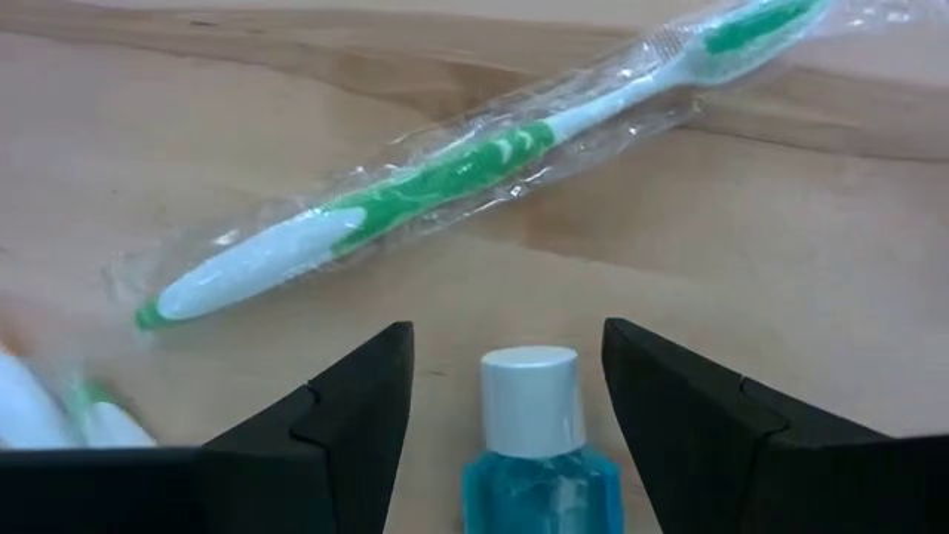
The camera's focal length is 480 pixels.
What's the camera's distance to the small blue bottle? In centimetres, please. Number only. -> 10.3
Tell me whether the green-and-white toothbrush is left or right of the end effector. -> right
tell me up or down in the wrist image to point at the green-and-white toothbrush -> up
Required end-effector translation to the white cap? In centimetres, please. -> right 0.3; down 1.2; back 1.3
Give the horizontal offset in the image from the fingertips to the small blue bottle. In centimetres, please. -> right 0.5
